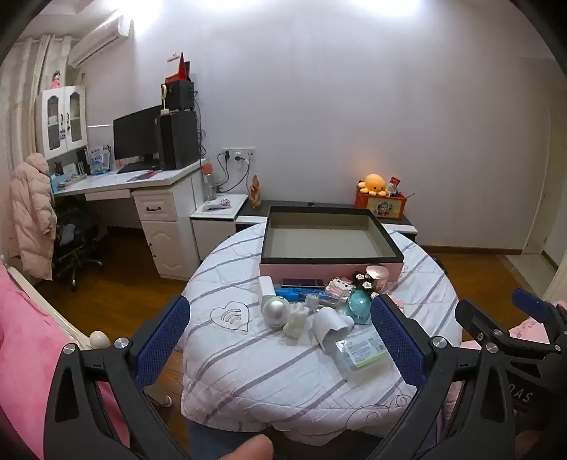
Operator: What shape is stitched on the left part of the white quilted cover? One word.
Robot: heart
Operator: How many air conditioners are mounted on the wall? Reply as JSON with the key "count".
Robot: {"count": 1}
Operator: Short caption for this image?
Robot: Gripper facing a quilt-covered table in a bedroom
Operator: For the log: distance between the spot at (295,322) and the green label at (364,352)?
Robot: Around 107 millimeters.
